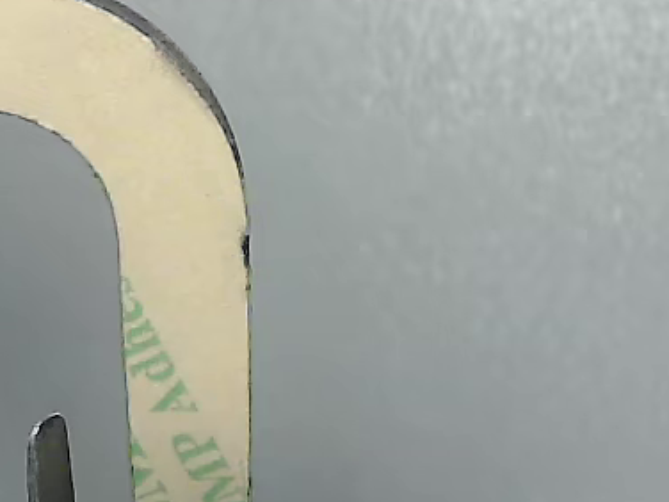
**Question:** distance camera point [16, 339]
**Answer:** About 22.2 cm from the camera.

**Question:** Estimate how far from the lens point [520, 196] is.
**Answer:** The camera is 21.5 cm from point [520, 196].

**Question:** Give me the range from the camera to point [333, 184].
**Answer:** About 21.4 cm from the camera.

